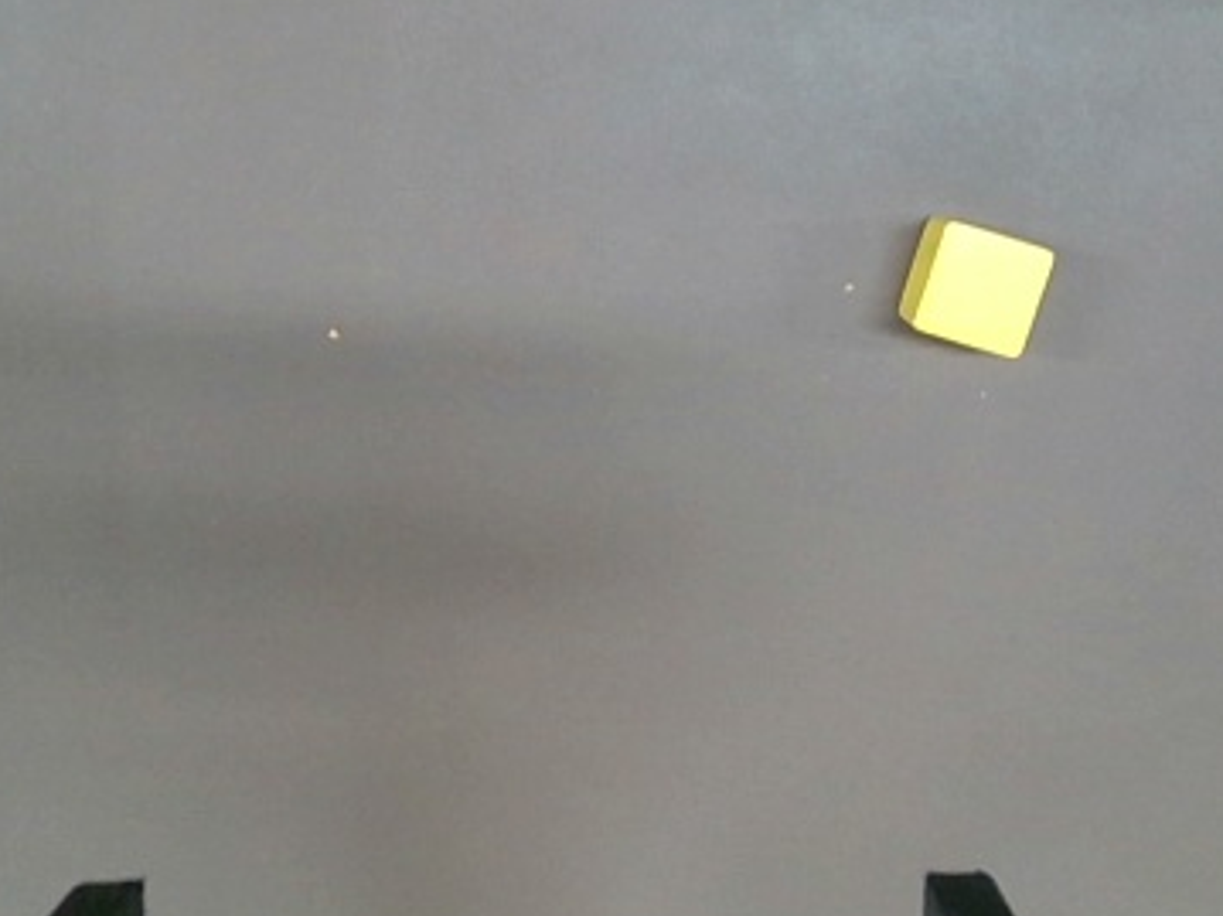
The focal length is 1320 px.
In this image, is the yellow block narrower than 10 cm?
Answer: yep
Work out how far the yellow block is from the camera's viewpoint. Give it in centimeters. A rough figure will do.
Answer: 58 cm
